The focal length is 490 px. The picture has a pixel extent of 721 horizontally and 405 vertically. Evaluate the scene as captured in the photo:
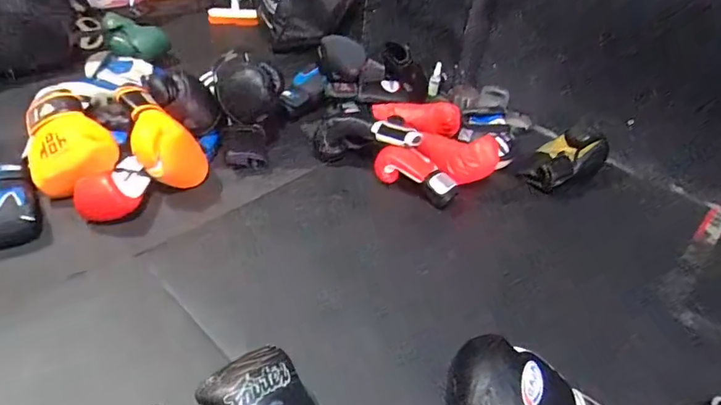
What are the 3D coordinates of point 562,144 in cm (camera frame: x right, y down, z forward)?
(56.1, -16.2, 135.4)

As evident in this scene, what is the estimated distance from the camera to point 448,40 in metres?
1.59

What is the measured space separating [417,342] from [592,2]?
0.96 meters

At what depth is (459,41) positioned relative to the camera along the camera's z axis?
156.6cm

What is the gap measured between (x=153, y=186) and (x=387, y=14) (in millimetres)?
1001

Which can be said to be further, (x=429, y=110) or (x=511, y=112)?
(x=511, y=112)

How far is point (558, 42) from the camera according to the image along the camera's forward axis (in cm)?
137.7

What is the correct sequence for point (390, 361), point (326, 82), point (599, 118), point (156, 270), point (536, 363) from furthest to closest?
point (326, 82)
point (599, 118)
point (390, 361)
point (156, 270)
point (536, 363)

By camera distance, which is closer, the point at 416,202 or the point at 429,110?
the point at 416,202

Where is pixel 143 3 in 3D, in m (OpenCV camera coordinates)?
(-0.843, -0.774, 1.890)

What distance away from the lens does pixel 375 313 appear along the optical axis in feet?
3.83

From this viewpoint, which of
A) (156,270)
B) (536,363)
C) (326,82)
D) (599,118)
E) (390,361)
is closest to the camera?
(536,363)

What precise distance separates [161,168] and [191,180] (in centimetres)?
10.7

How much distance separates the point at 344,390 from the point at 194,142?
0.68 metres

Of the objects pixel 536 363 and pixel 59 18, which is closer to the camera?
pixel 536 363

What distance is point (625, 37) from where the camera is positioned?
118.2 cm

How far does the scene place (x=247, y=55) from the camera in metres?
1.25

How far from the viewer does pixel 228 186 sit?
1263 millimetres

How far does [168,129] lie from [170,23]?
1.08m

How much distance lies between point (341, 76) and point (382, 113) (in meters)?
0.20

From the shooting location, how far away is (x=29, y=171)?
1.11m

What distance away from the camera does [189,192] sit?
47.55 inches

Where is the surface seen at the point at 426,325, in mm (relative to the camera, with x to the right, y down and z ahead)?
(153, 287, 1133)
